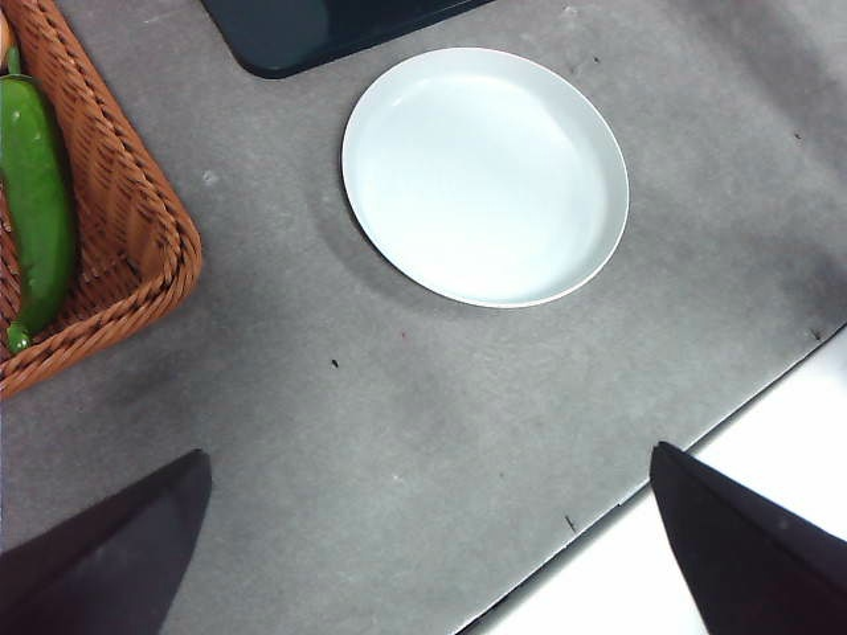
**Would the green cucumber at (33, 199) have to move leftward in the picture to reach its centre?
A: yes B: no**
B

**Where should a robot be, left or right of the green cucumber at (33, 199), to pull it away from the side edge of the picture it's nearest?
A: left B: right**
B

